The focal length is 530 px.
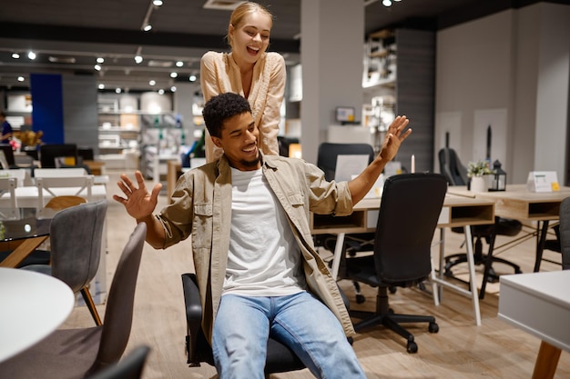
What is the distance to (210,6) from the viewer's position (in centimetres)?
866

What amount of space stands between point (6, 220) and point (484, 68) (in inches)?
294

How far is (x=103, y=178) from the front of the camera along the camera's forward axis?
17.8 ft

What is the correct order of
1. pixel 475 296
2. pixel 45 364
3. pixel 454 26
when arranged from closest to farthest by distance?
pixel 45 364 → pixel 475 296 → pixel 454 26

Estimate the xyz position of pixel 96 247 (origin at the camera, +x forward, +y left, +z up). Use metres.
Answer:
(2.73, 0.97, -0.30)

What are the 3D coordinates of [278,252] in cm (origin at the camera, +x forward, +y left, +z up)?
(209, 3, -25)

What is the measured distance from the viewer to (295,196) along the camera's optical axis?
215cm

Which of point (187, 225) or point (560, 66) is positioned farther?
point (560, 66)

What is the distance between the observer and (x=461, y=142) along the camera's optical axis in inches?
353

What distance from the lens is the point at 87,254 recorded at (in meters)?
2.67

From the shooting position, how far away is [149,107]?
2202 cm

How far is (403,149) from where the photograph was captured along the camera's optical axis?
31.3 ft

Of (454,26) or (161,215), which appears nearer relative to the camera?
(161,215)

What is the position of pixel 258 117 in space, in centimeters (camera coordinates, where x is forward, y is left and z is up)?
(257, 13, 35)

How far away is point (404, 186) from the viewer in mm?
2967

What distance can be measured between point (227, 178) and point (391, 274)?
135 cm

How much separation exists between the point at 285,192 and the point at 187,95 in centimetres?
1789

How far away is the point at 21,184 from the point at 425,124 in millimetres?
6921

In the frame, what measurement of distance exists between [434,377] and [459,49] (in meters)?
7.36

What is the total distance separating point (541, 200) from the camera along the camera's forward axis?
373cm

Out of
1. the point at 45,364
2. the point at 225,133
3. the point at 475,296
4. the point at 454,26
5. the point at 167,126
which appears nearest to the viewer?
the point at 45,364

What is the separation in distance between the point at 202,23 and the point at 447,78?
4.70 meters

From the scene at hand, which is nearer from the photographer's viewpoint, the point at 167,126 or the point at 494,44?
the point at 494,44
